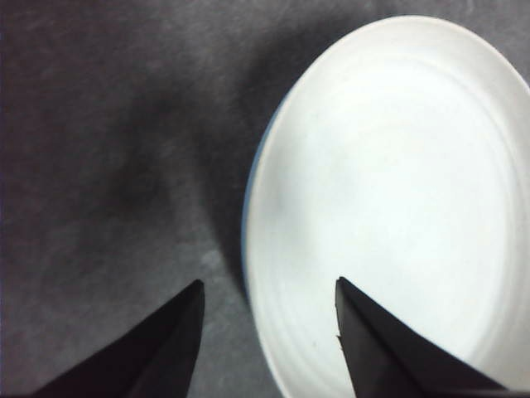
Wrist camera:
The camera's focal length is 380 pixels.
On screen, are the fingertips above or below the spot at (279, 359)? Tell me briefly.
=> In the image, the fingertips are above the spot at (279, 359).
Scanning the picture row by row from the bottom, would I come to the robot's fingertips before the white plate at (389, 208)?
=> Yes.
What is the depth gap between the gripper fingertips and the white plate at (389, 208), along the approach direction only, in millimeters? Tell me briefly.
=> 77 millimetres.
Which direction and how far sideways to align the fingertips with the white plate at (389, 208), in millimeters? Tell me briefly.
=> Looks like 61 millimetres to the right.
